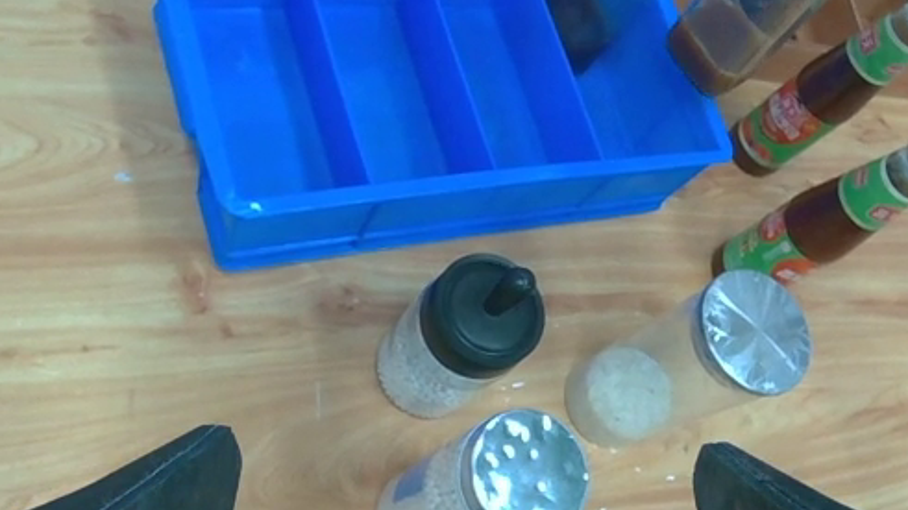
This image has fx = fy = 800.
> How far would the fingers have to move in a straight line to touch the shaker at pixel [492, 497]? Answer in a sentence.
The shaker at pixel [492, 497] is located 18.8 cm from the end effector's fingertips.
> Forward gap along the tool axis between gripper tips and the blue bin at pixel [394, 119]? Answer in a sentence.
Along the tool axis, the blue bin sits beyond the tool tip by 39.1 cm.
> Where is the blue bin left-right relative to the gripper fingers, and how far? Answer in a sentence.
The TCP must translate sideways to align with the blue bin, by 5.5 cm left.
